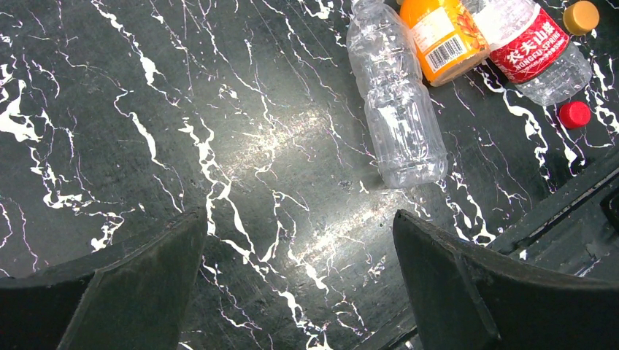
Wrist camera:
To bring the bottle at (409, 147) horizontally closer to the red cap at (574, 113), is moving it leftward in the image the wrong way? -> yes
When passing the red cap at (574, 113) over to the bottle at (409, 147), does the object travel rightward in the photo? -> no
